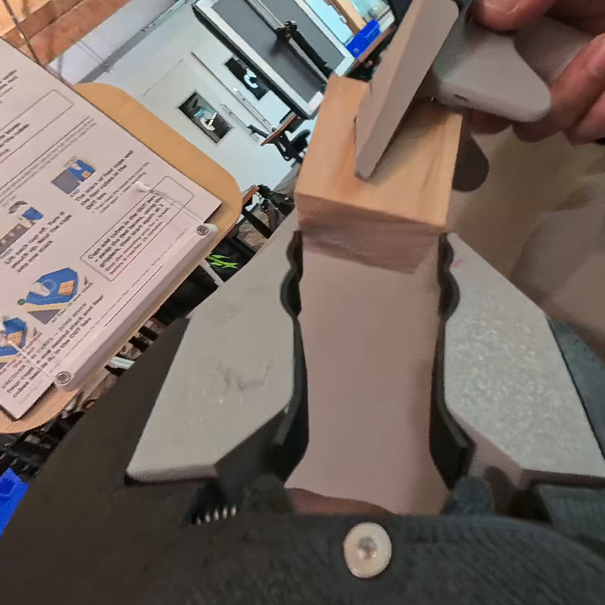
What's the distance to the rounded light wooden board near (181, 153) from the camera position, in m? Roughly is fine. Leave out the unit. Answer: 0.49
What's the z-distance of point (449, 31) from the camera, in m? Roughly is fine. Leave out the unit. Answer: 0.12
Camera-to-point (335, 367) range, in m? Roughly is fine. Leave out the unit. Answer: 0.29
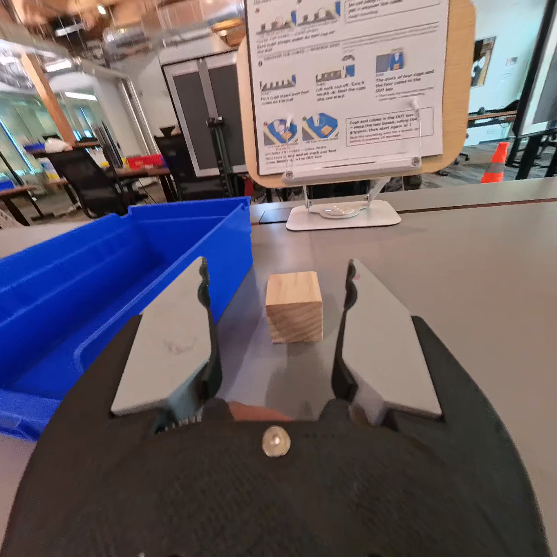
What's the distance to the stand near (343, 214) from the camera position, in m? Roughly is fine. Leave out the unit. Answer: 0.49
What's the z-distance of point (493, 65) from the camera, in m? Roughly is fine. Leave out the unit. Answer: 4.86
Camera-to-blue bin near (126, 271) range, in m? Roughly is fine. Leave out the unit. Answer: 0.37
